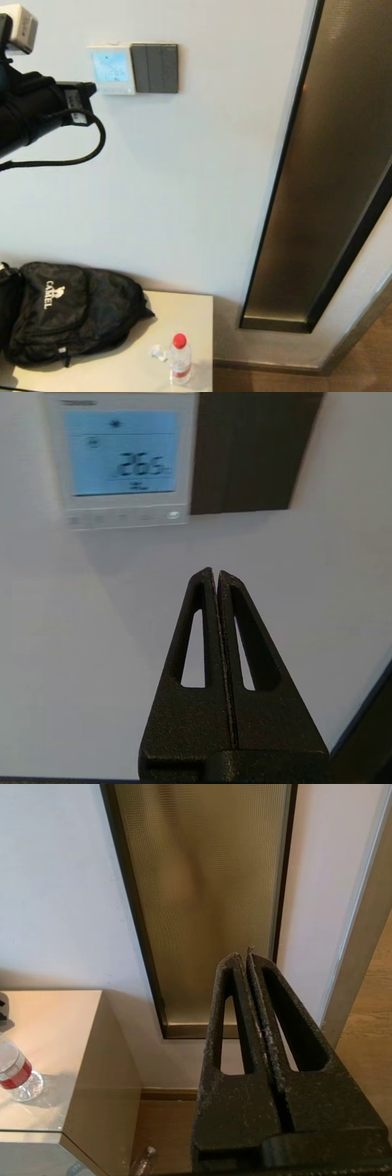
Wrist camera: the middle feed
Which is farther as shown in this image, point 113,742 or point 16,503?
point 113,742

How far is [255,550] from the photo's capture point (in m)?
0.304

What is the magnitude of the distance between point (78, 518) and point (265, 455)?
0.132 m

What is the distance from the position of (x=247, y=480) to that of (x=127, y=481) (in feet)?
0.280

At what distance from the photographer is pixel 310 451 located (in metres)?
0.265

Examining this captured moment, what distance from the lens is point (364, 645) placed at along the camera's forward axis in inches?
17.75

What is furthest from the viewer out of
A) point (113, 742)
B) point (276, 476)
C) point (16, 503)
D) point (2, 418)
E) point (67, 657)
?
point (113, 742)

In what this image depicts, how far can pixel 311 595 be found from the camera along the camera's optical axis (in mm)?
361

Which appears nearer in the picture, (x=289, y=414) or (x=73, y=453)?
(x=73, y=453)

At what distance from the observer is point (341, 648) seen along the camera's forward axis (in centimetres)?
43.9

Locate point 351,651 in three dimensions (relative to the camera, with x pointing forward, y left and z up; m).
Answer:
(0.450, -0.196, -0.080)

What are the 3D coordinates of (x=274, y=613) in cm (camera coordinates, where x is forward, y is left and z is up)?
(36.4, -8.0, -2.6)

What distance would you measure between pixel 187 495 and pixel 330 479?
0.124m

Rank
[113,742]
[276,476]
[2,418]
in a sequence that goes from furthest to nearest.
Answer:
[113,742]
[276,476]
[2,418]

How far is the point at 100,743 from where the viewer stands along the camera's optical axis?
41.1 cm

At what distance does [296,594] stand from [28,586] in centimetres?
24.4

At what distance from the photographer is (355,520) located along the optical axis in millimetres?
317

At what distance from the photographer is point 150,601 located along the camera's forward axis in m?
0.306

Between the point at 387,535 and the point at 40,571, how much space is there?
312 mm

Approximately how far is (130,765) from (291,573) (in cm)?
33.0

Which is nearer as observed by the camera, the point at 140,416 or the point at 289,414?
the point at 140,416

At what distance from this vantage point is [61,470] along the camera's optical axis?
8.15 inches

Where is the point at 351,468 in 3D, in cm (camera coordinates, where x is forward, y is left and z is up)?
(28.5, -12.4, 9.5)
